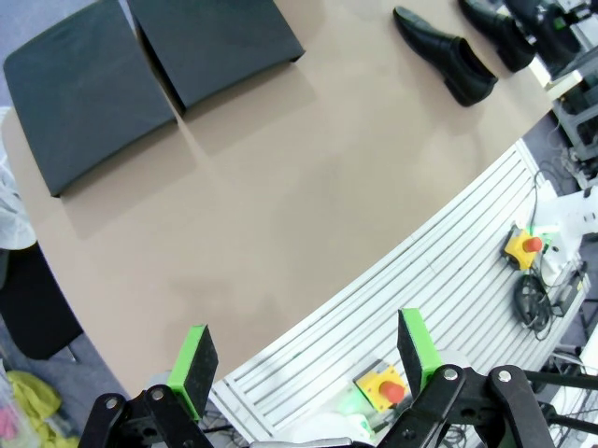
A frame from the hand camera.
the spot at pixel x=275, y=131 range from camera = 529 mm
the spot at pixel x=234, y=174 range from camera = 505 mm
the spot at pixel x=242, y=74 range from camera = 463 mm
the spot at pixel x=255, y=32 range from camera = 464 mm
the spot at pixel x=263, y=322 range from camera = 483 mm
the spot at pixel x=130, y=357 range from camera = 430 mm
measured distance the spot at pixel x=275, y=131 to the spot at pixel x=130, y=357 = 417 mm
